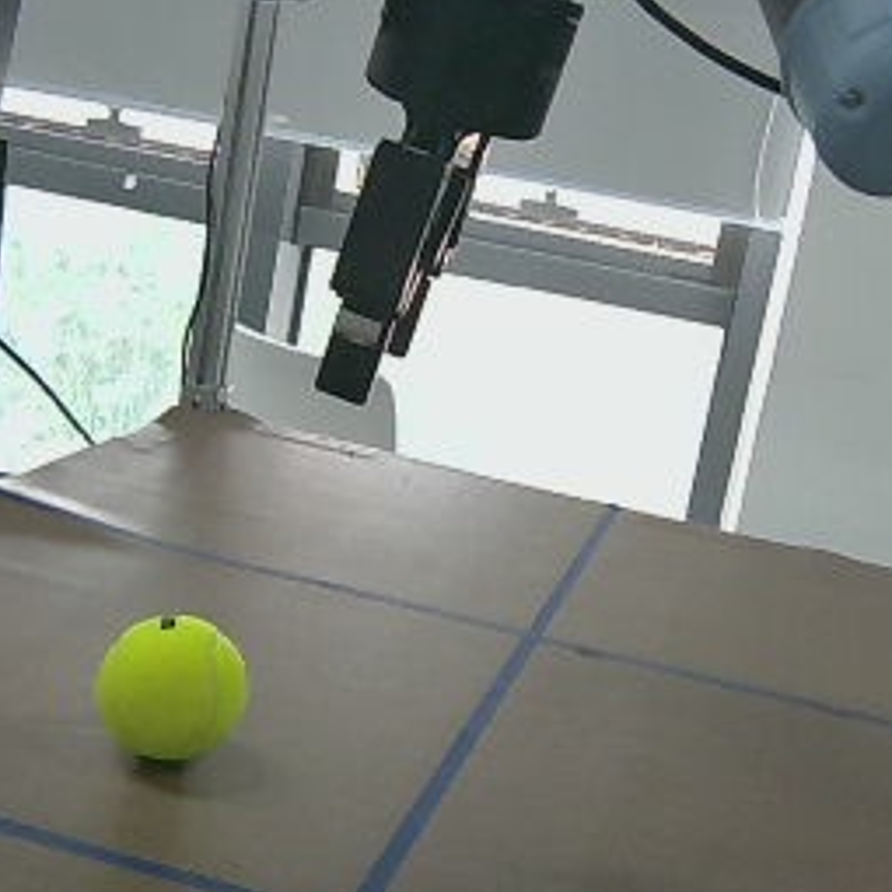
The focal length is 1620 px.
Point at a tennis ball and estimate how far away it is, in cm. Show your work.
Pixel: (173, 676)
Edges: (96, 689), (246, 689)
Size in the image = 246 - 96 = 150 px
Real size ≈ 6.8 cm
Distance from the camera = focal length × real size / size in the image = 1620 × 6.8 / 150 = 73.4 cm
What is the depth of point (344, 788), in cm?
76.5
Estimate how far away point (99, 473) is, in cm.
119.8
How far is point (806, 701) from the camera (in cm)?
100.6
